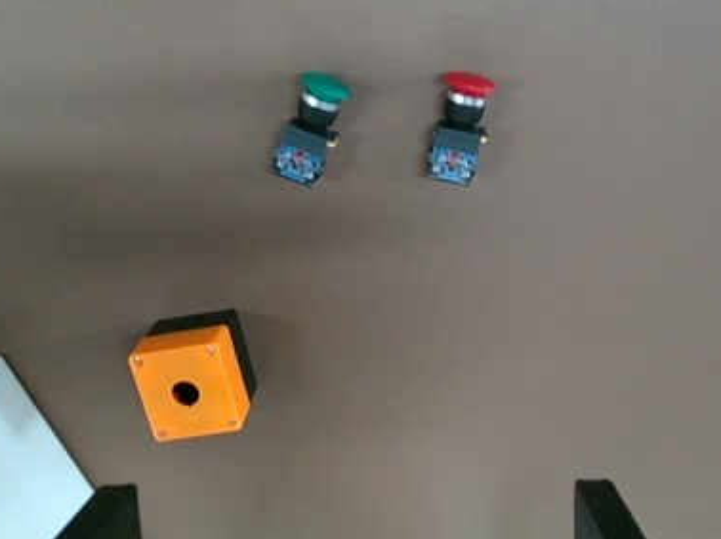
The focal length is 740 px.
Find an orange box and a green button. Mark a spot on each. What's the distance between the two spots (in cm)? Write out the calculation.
Orange box: at (193, 370), depth ≈ 56.8 cm
Green button: at (323, 88), depth ≈ 53.3 cm
Offset across the image ≈ 23.5 cm
Depth offset = 56.8 − 53.3 = 3.5 cm
Straight-line distance = √(offset across the image² + depth offset²) = √(23.5² + 3.5²) = 23.8 cm
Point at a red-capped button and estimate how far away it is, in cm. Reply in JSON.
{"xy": [468, 84], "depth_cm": 53.2}
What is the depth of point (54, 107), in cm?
56.8
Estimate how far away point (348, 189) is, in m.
0.58
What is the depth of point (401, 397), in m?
0.64
